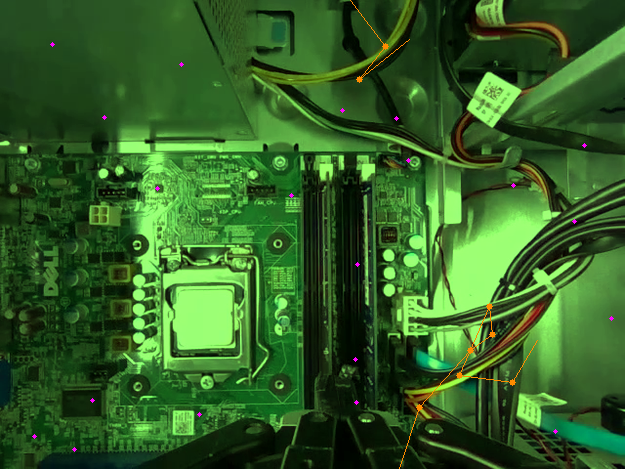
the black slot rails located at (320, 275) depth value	20.3 cm
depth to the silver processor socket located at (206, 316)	20.1 cm
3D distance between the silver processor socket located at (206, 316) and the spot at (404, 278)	10.6 cm
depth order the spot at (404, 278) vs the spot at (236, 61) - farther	the spot at (404, 278)
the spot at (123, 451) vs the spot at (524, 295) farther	the spot at (123, 451)
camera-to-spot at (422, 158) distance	21.0 cm
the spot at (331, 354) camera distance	19.7 cm
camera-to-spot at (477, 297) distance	22.6 cm
